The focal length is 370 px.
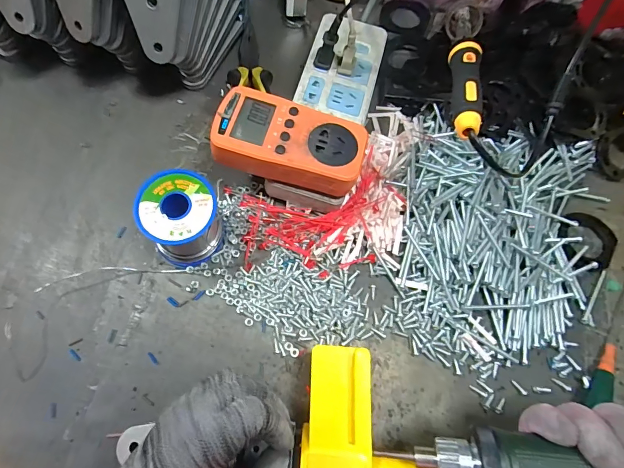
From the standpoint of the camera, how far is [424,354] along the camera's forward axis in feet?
1.093

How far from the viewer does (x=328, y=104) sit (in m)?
0.378

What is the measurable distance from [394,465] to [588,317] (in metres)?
0.230

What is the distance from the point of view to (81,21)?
32.9cm

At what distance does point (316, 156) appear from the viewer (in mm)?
310

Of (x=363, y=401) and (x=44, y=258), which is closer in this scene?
(x=363, y=401)

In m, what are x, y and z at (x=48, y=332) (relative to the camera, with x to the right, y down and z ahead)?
(-0.231, 0.086, 0.302)

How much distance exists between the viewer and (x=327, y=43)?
14.75 inches

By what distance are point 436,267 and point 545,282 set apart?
98 millimetres

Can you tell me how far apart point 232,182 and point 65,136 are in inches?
7.36

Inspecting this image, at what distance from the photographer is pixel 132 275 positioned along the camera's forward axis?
330 mm

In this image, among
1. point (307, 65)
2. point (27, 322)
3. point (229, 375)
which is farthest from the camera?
point (307, 65)

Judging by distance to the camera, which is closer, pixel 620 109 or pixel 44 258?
pixel 44 258

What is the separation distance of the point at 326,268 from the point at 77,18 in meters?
0.330

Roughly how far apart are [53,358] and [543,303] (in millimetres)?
430

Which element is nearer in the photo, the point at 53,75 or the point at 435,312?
the point at 435,312

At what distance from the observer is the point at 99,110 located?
0.383 m

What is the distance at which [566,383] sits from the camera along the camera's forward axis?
33.9cm

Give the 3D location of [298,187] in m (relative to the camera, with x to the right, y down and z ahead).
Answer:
(-0.013, -0.041, 0.327)

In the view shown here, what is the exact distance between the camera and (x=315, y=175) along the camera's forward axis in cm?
31.1

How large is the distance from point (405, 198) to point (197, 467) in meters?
0.282

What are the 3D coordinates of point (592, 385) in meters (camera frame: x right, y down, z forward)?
(0.227, 0.124, 0.333)

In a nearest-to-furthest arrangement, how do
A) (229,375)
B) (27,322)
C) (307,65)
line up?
(229,375), (27,322), (307,65)
